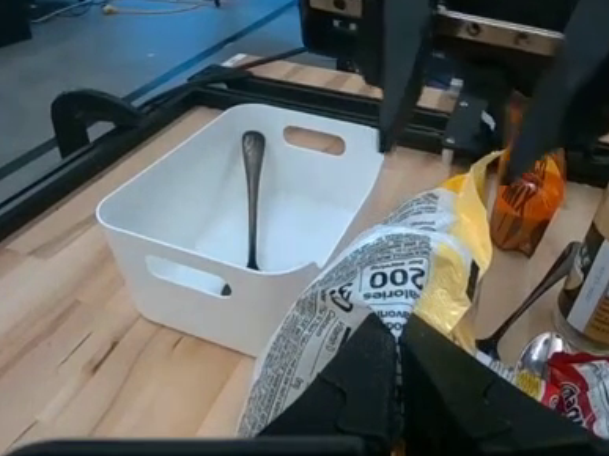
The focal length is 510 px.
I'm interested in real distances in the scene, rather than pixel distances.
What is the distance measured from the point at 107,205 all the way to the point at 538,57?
0.823ft

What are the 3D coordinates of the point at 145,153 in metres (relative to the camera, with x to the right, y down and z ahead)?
(-0.161, -0.076, 0.539)

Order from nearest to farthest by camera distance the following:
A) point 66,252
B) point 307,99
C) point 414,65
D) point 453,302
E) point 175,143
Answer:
1. point 453,302
2. point 414,65
3. point 66,252
4. point 175,143
5. point 307,99

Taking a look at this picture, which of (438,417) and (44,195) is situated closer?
(438,417)

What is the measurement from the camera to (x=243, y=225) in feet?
1.42

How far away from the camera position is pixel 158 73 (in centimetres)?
300.3

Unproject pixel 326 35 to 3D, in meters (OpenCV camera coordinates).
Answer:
(0.011, -0.090, 0.241)

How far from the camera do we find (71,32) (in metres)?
3.55

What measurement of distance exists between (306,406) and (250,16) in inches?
165.44

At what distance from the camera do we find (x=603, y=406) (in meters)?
0.26

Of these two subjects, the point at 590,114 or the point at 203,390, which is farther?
the point at 203,390

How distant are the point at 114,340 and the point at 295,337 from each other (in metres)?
0.26

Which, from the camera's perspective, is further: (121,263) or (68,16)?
(68,16)

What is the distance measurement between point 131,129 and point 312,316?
0.48 m

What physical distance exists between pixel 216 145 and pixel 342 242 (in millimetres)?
145

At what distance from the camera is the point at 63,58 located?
124.01 inches

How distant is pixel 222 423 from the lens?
0.29 m

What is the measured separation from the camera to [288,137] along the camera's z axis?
46.2 centimetres

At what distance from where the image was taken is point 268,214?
1.465ft

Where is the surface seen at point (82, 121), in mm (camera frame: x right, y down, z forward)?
(-231, -111, 558)

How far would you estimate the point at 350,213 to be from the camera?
0.44 meters

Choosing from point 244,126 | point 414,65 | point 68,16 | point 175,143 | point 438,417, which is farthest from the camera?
point 68,16

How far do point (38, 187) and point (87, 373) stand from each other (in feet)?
0.67
